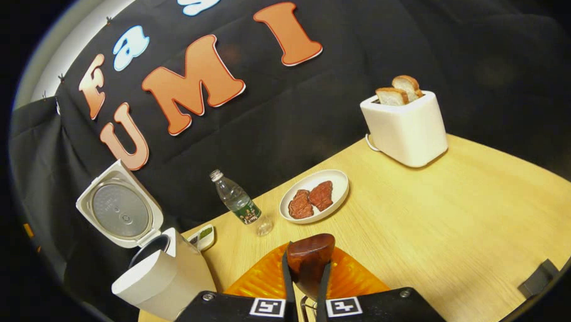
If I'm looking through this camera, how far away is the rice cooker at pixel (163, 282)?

about 24.2 cm

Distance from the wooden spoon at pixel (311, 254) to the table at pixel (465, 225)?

about 28.9 cm

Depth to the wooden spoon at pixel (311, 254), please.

about 10.2 cm

